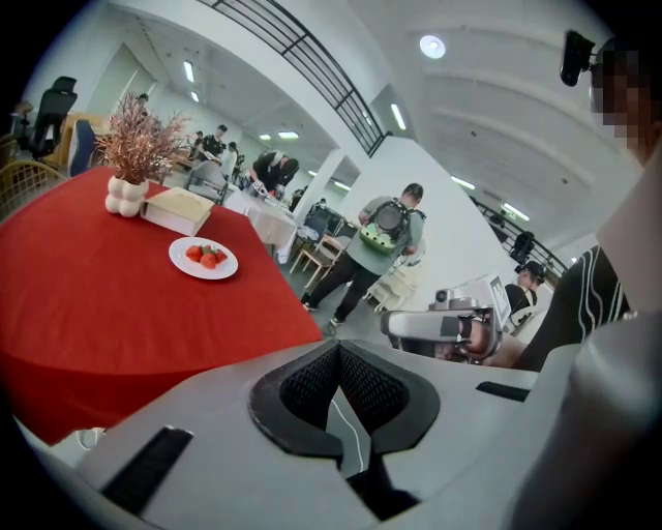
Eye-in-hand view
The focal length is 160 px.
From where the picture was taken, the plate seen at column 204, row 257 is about twenty-six centimetres away.
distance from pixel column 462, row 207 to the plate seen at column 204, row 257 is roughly three hundred sixty-seven centimetres
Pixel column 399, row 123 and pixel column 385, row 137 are fifty-seven centimetres apart.
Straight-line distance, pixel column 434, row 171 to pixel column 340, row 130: two hundred twenty centimetres.
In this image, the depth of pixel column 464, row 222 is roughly two hundred thirty-nine centimetres.
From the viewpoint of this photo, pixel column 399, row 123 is three hundred seventeen centimetres away.
